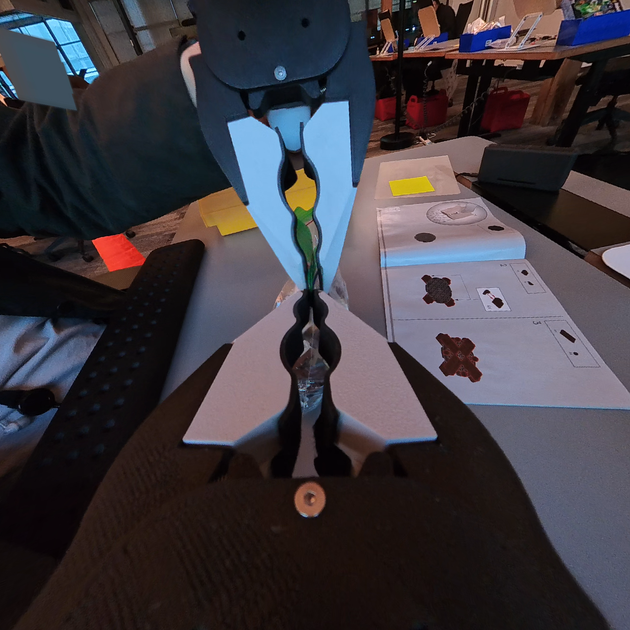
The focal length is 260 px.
depth reading for the surface at x=478, y=166 (cm) ... 55.2
d_depth(the yellow square @ x=411, y=185, the surface at x=24, y=530) (cm) ... 35.2
depth reading for the bag @ x=312, y=371 (cm) ... 17.4
straight-line distance the surface at x=587, y=119 to the bag @ x=312, y=371 (cm) ... 343.5
depth of the surface at x=576, y=572 (cm) ... 14.7
